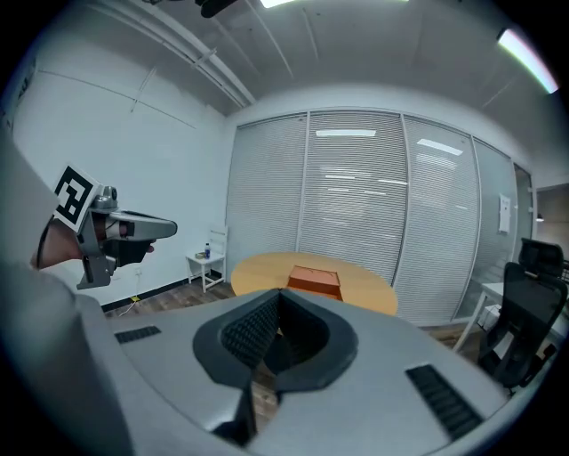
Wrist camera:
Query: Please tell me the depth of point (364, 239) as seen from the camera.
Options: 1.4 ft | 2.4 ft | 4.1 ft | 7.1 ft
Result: 4.1 ft
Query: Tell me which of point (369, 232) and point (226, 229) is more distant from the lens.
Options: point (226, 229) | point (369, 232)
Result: point (226, 229)
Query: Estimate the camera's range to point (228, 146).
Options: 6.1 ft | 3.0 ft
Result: 6.1 ft
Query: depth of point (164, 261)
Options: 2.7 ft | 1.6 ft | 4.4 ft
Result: 4.4 ft
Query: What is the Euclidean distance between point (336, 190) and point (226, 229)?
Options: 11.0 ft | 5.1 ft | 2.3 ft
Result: 5.1 ft
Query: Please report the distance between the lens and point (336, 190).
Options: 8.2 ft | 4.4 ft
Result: 4.4 ft
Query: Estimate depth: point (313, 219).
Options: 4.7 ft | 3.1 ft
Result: 4.7 ft
